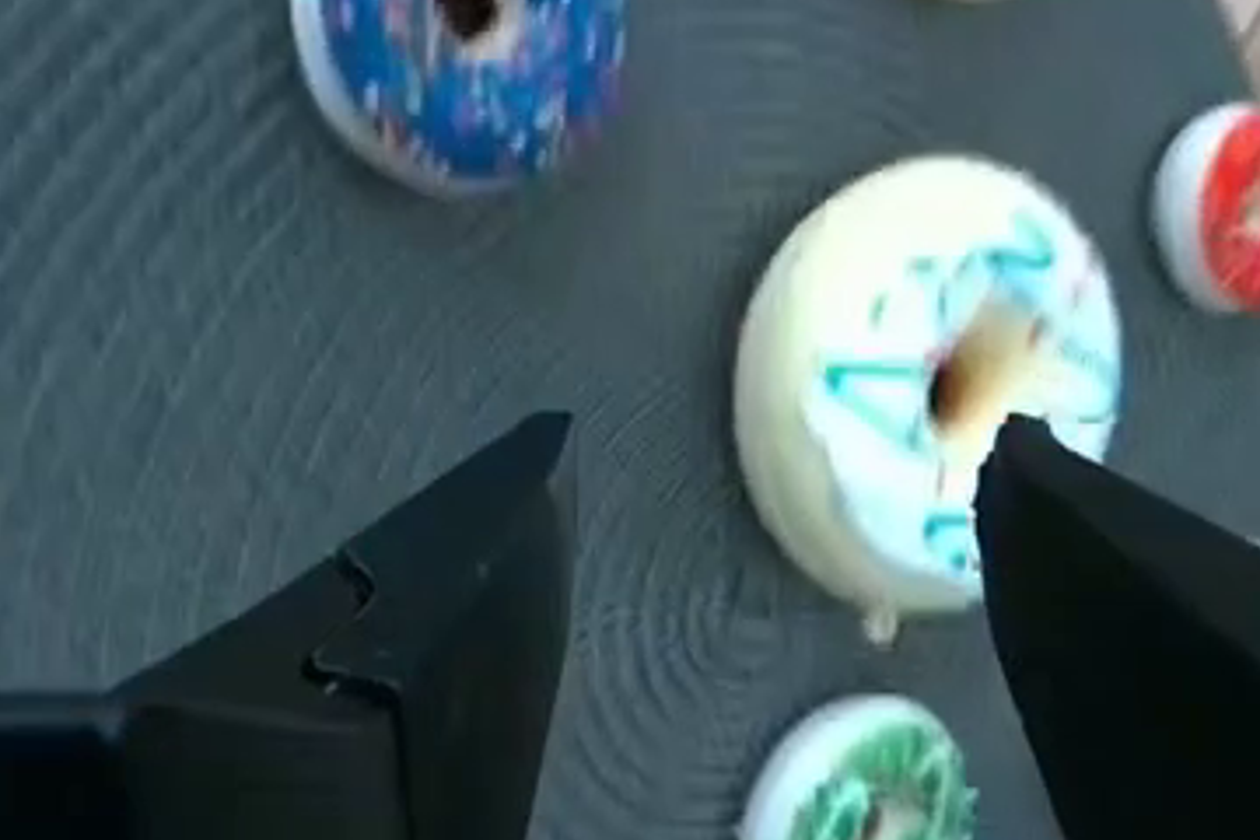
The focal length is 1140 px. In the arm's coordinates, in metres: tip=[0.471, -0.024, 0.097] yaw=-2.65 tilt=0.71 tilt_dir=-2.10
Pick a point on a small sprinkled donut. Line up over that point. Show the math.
Small sprinkled donut: pixel (1233, 187)
Going straight down, the gripper lands at: (443, 401)
Error right in the picture ~ 0.189 m
Error up in the picture ~ 0.041 m
Picture right, in the arm's axes = (cos(yaw), sin(yaw)) = (cos(-2.65), sin(-2.65)) = (-0.882, -0.472)
Picture up, in the arm's axes = (-sin(yaw), cos(yaw)) = (0.472, -0.882)
Move = error right * picture right + error up * picture up = 0.189 * (-0.882, -0.472) + 0.041 * (0.472, -0.882) = (-0.147, -0.125) m
New position = tip + move = (0.471, -0.024) + (-0.147, -0.125) = (0.324, -0.149) m
Length of the move = sqrt((-0.147)**2 + (-0.125)**2) = 0.193 m
Already lined up (within 0.02 m)? 0.193 >= 0.02, so no
